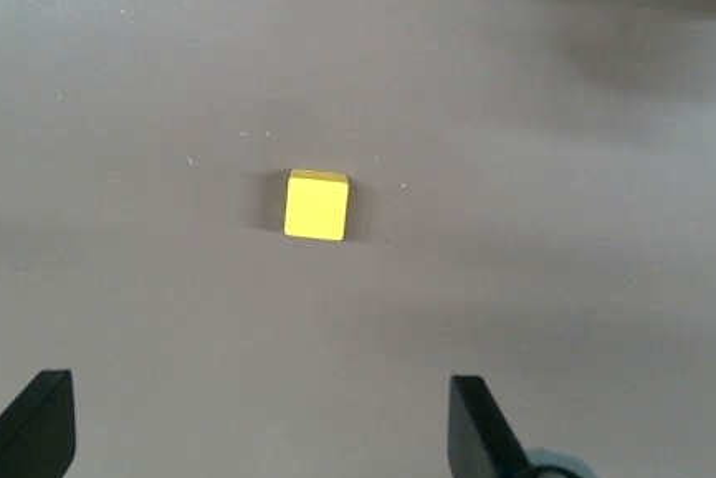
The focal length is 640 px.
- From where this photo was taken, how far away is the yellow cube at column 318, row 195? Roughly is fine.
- Its depth is about 53 centimetres.
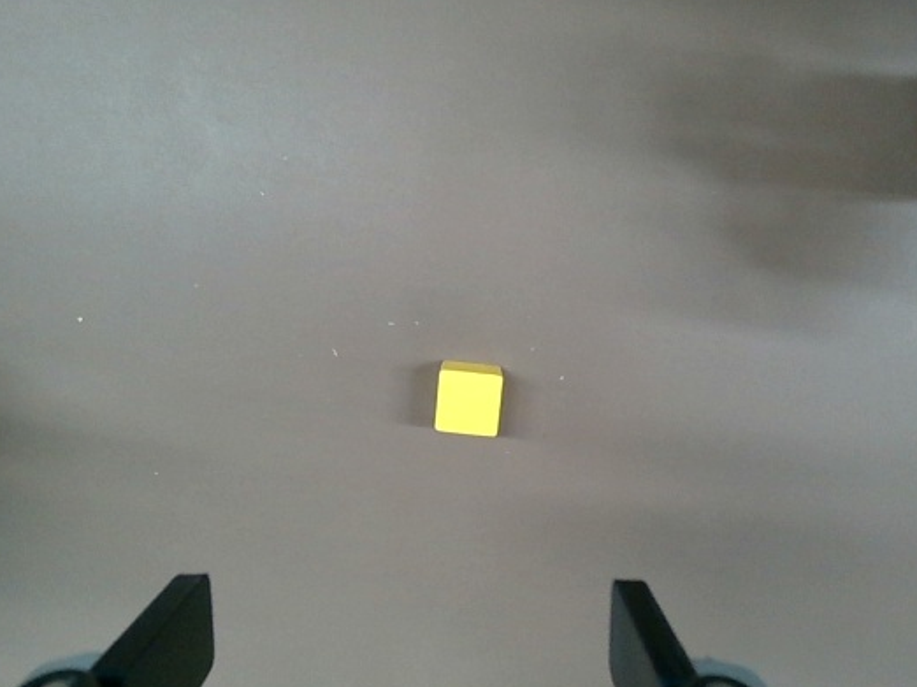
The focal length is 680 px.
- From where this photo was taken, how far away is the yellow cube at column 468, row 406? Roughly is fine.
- Its depth is about 54 centimetres.
